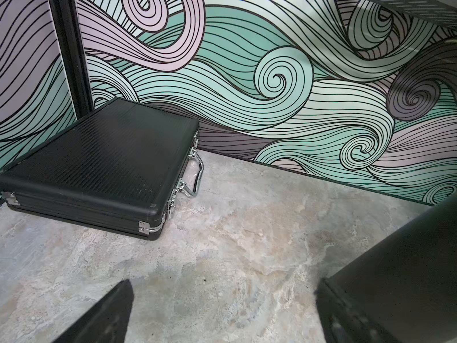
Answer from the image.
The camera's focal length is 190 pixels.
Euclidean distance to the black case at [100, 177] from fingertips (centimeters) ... 26.1
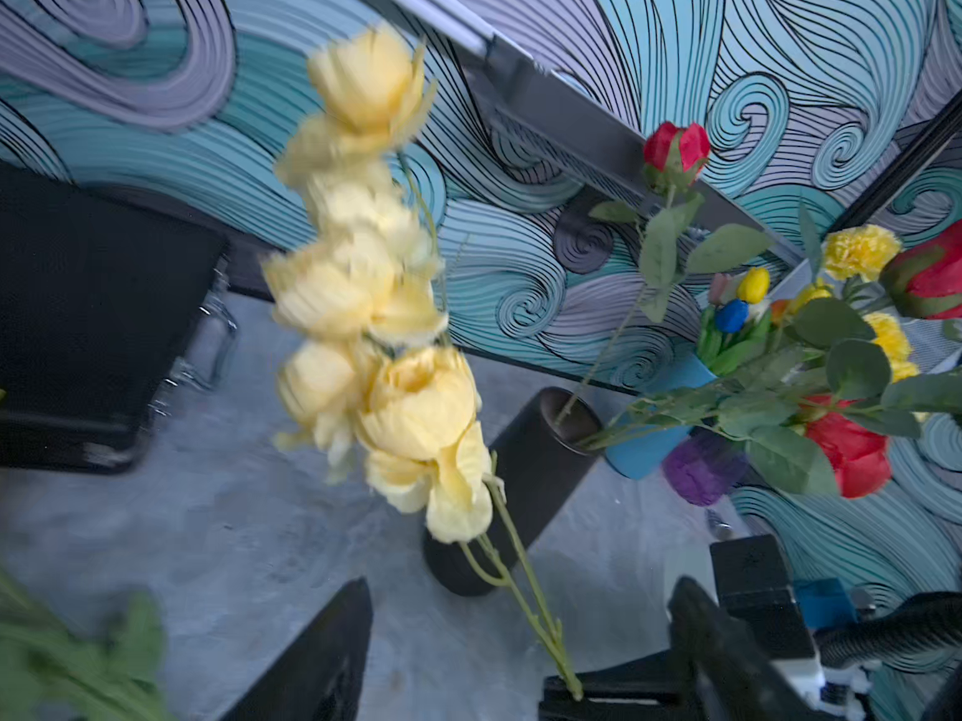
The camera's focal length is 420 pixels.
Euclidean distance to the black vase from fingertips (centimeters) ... 24.3
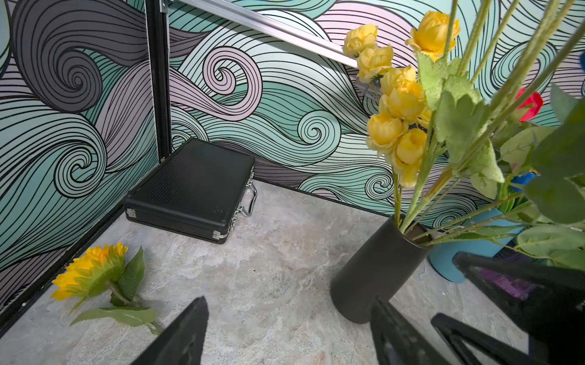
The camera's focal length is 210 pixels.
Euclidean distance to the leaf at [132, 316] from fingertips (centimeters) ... 32.4
